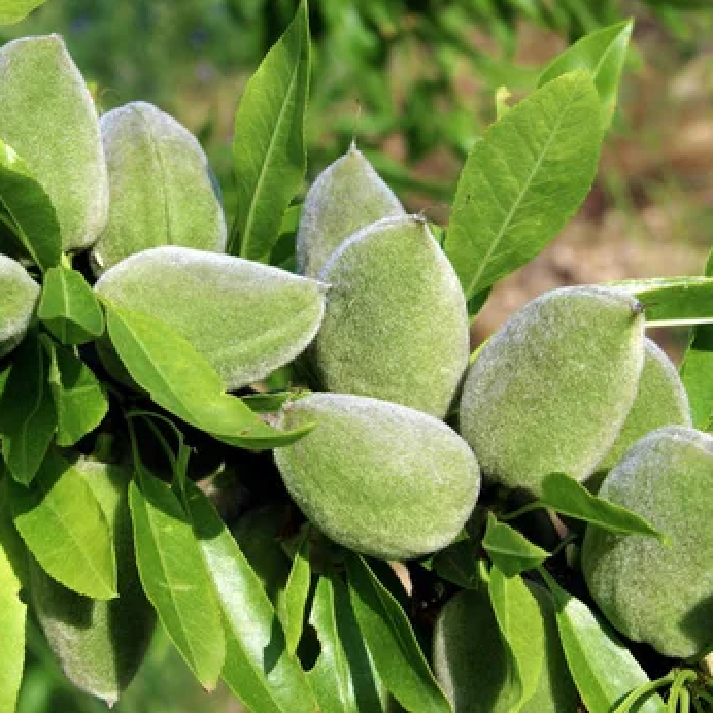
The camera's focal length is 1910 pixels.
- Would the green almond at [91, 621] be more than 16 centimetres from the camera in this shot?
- Yes.
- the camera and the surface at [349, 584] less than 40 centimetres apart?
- Yes.
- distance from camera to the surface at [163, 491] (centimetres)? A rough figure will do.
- The range from the camera to the surface at [163, 491] is 31 centimetres.
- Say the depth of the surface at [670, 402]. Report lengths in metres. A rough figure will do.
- Seen from the camera, the surface at [670, 402] lies at a depth of 0.31 metres.
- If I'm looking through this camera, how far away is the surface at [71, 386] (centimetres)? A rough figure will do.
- Measured from the camera, the surface at [71, 386] is 30 centimetres away.
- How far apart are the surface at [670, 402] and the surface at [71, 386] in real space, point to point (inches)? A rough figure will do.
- Going straight from the surface at [670, 402] to the surface at [71, 386] covers 4 inches.
